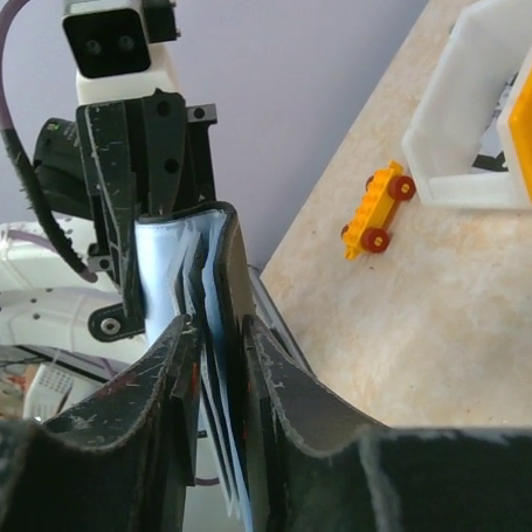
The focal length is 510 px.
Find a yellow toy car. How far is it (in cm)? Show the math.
Position in the image: (377, 209)
Edges: (353, 259), (401, 167)
Span in the image = sqrt((401 - 353)^2 + (259 - 167)^2) = 104 px
True span ≈ 11.5 cm
Depth = focal length * true span / span in the image = 510 * 11.5 / 104 = 56.4 cm
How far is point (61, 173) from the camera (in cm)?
35.0
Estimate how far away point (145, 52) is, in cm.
27.6
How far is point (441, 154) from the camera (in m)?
0.463
